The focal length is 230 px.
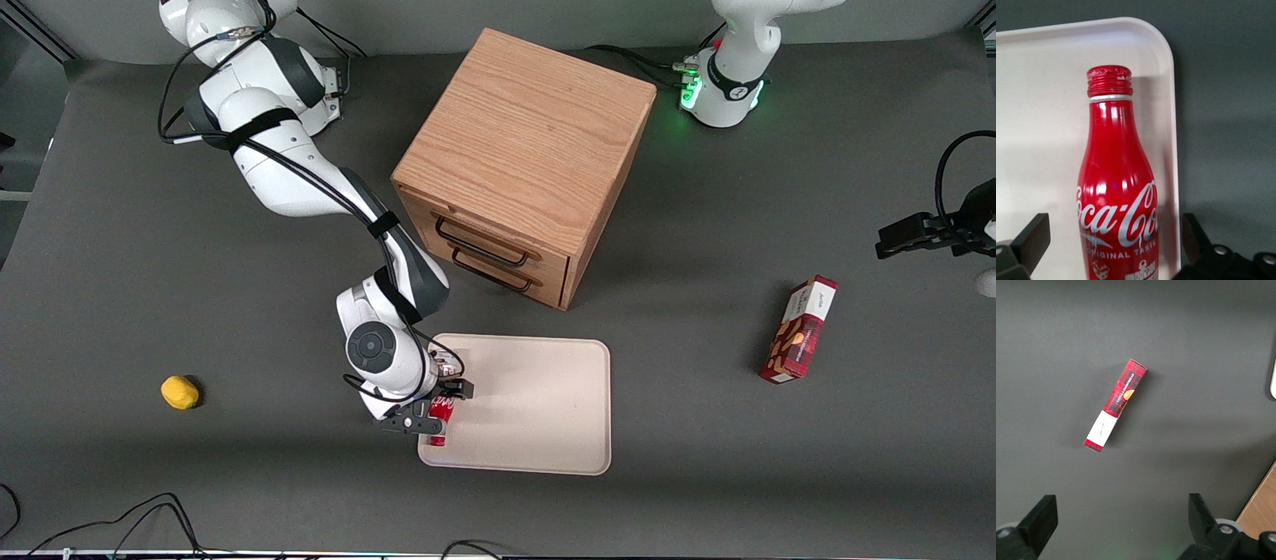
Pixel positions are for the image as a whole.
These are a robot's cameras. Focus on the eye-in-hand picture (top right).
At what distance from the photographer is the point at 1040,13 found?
175 mm

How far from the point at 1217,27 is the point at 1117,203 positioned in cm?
14.3

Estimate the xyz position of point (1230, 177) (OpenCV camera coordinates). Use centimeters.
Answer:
(7.1, 2.9, 17.3)

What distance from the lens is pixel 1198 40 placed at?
16.8cm

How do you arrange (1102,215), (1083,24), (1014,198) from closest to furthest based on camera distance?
(1102,215), (1083,24), (1014,198)

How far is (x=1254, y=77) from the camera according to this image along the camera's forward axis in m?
0.17

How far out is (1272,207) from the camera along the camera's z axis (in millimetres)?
171

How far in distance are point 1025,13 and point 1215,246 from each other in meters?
0.21

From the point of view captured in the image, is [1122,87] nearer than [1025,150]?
Yes

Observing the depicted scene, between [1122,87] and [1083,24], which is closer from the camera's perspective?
[1122,87]

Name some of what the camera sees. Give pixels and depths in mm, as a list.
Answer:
- coke bottle (1116,186): 130 mm

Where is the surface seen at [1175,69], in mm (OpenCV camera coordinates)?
(30, -53, 171)

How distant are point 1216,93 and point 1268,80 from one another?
0.122 ft

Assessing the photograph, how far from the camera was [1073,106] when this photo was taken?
177mm

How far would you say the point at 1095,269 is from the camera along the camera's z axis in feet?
0.45

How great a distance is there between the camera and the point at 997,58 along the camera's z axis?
17.9 cm

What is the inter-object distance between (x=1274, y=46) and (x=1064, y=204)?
0.20m

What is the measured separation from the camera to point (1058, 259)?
0.610ft
